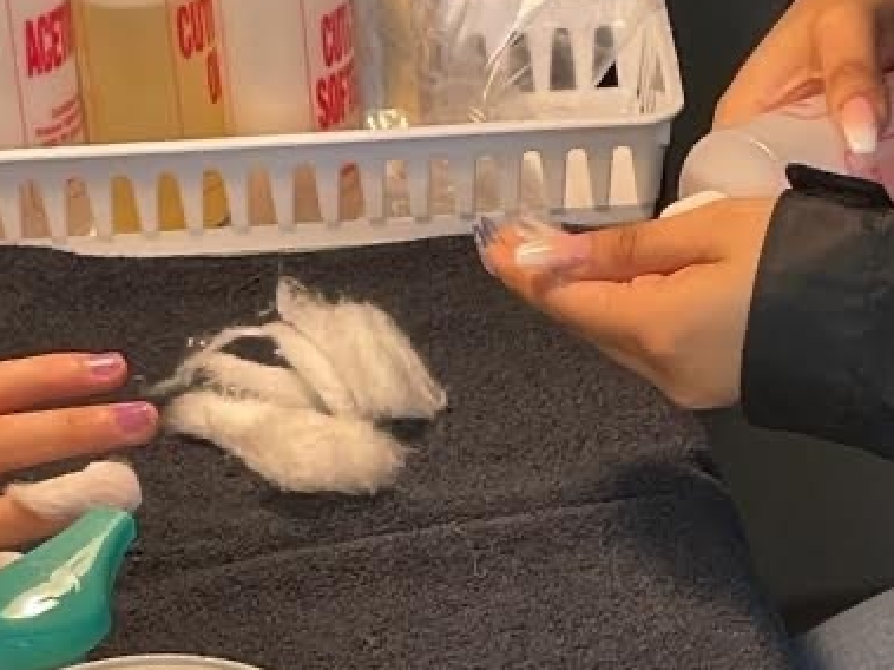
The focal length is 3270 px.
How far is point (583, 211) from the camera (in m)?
1.354
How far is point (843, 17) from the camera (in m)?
1.283
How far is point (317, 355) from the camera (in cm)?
125.3
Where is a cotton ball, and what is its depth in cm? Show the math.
Location: (291, 442)
Edges: (166, 411), (399, 470)
Size in the image = sqrt((399 - 166)^2 + (470 - 411)^2) = 240 px
True size ≈ 8.9 cm
Depth = focal length * true size / size in the image = 3270 * 8.9 / 240 = 121.3 cm
